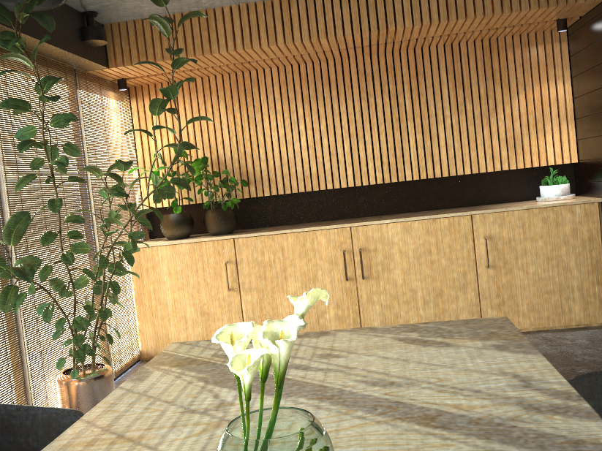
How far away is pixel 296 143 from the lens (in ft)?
24.0

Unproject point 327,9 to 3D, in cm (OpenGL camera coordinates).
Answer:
(25, 202, -604)

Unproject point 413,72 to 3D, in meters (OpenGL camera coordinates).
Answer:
(1.23, 1.67, -7.10)

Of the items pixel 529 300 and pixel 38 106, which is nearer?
pixel 38 106

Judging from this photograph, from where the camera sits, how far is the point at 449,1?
19.4 feet

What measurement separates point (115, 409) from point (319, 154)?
16.6 ft

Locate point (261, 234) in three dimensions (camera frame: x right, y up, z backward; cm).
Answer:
(-41, -9, -680)

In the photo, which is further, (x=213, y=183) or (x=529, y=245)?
(x=213, y=183)

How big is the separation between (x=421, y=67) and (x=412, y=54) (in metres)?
0.18

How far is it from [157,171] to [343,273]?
7.63 feet

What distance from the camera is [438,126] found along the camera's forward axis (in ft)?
23.3

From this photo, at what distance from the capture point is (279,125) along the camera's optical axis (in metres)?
7.31

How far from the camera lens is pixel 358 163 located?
7.24 m

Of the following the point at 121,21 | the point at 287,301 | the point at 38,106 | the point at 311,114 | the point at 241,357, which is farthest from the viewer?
the point at 311,114

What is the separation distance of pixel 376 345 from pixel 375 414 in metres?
0.90

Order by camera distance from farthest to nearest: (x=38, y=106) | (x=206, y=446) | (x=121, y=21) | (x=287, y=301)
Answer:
(x=287, y=301), (x=121, y=21), (x=38, y=106), (x=206, y=446)

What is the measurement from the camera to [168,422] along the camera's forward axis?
7.70ft

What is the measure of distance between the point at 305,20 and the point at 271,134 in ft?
5.69

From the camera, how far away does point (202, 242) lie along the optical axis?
6887 millimetres

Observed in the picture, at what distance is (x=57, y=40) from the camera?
17.4ft

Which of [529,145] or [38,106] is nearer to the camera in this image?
[38,106]

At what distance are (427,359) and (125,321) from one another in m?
4.63

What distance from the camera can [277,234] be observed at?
6.80m
